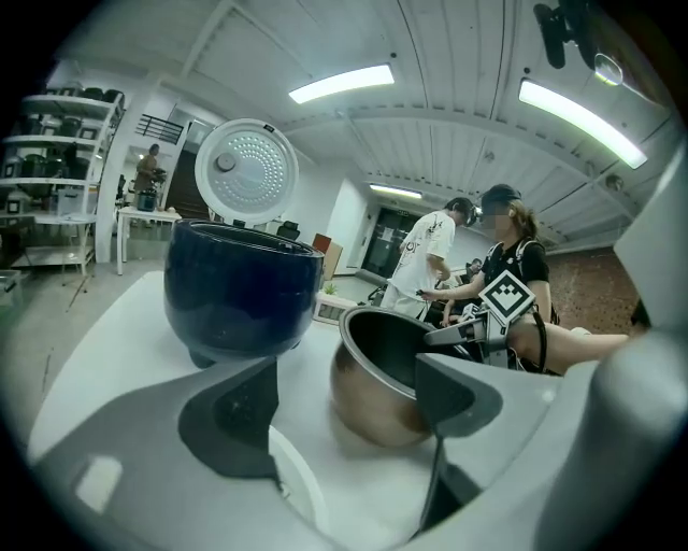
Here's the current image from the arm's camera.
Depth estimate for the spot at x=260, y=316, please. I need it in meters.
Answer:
0.195 meters
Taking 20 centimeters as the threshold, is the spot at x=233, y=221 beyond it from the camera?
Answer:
yes
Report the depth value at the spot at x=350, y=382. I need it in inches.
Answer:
6.5 inches
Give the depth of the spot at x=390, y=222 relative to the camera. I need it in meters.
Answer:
4.975 meters
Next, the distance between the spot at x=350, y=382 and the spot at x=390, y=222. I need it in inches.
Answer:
211.5 inches
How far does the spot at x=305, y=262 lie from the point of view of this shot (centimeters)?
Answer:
22.4 centimeters
